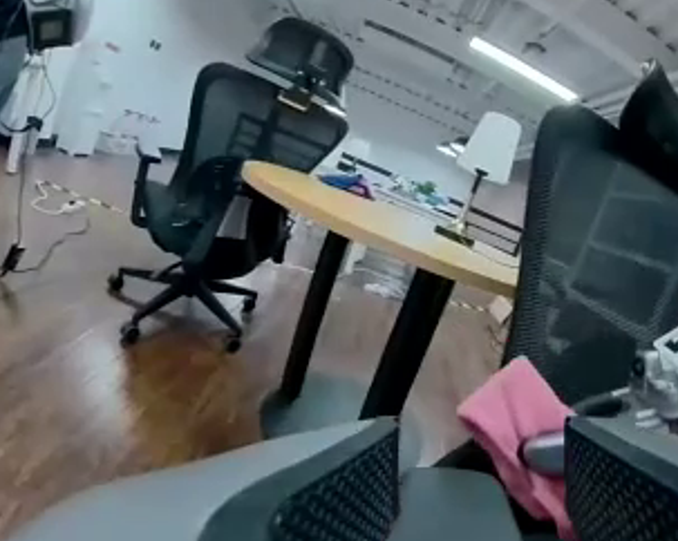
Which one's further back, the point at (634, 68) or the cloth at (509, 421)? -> The point at (634, 68).
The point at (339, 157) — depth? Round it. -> 340 cm.
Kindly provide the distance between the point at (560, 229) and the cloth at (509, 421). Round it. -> 24 cm.
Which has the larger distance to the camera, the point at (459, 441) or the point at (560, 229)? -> The point at (459, 441).
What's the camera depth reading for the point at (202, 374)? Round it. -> 120 cm.
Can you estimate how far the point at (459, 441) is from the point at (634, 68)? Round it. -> 307 cm.
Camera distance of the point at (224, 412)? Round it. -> 107 cm.
